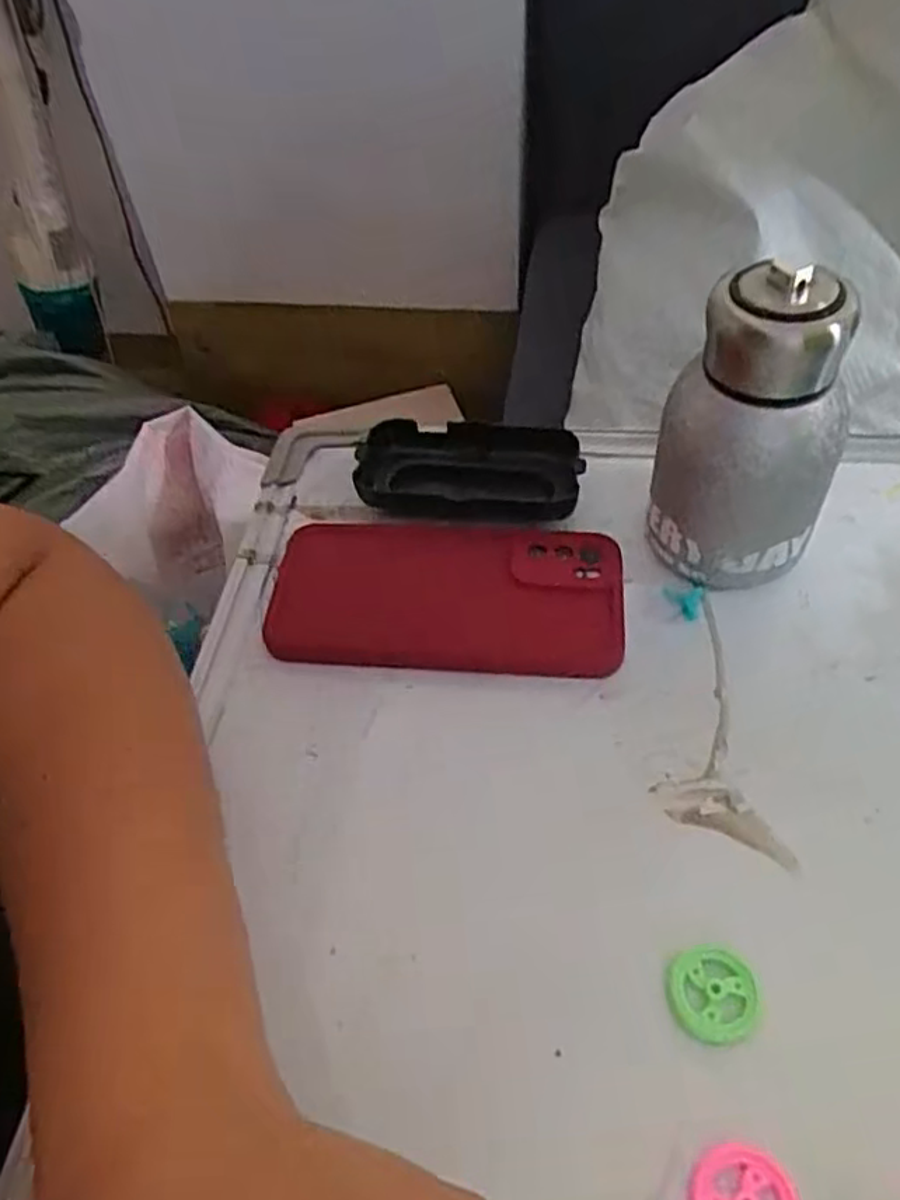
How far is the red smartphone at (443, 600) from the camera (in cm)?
38.3
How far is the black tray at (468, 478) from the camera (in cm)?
41.6
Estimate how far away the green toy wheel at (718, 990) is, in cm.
27.2
